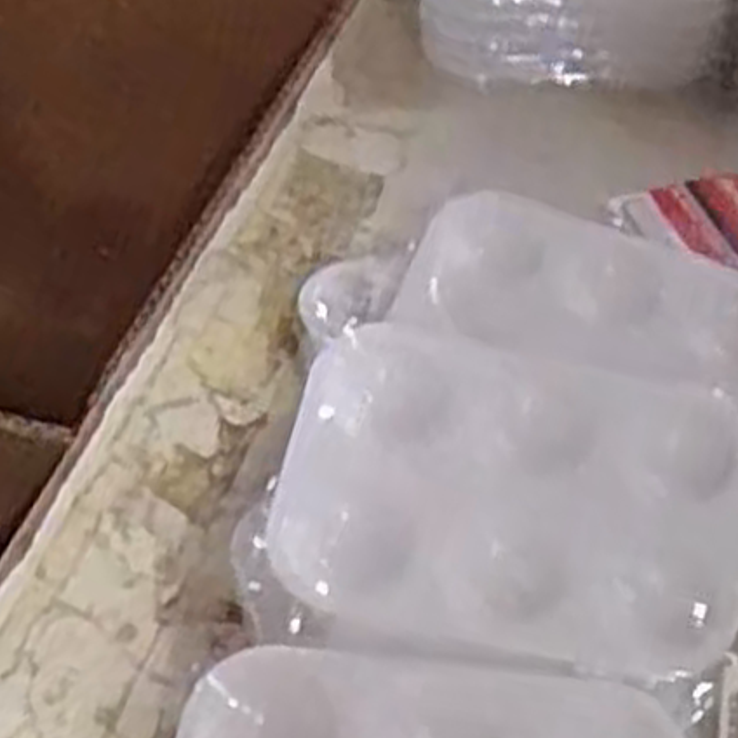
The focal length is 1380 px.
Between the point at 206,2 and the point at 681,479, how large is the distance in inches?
21.57

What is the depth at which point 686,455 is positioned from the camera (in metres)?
0.370

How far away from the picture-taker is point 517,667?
0.338 meters

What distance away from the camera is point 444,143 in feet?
1.831

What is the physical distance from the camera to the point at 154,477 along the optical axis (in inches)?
17.12

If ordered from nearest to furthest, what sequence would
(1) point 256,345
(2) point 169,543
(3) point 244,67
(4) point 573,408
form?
(4) point 573,408
(2) point 169,543
(1) point 256,345
(3) point 244,67

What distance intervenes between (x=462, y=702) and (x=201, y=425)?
151mm

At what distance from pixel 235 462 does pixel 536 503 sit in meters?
0.118

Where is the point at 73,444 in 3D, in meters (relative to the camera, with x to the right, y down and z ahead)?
(-0.091, 0.024, 0.445)

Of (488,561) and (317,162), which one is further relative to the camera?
(317,162)

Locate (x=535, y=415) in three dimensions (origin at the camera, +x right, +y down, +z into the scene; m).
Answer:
(0.046, 0.013, 0.376)

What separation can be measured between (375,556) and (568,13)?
0.270m

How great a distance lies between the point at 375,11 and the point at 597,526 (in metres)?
0.354

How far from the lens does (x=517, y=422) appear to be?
37.4 cm

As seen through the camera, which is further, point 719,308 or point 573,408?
point 719,308

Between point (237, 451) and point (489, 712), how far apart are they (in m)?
0.143

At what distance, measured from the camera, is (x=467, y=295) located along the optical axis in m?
0.437

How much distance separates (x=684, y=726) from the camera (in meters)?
0.329

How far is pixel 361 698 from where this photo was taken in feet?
1.107

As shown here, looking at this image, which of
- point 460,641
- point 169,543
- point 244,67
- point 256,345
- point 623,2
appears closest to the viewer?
point 460,641

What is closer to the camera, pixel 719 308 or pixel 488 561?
pixel 488 561

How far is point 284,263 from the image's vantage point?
1.640 ft

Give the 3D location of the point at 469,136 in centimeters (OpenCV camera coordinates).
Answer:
(4.1, -9.4, 55.9)
